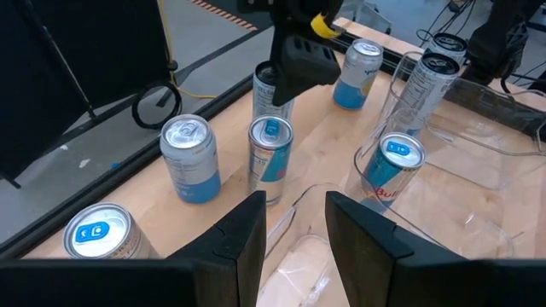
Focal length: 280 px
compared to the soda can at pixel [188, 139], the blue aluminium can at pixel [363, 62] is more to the right in this shot.
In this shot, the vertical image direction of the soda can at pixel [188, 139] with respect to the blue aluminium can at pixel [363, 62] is down.
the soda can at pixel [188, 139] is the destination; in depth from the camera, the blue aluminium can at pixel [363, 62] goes closer
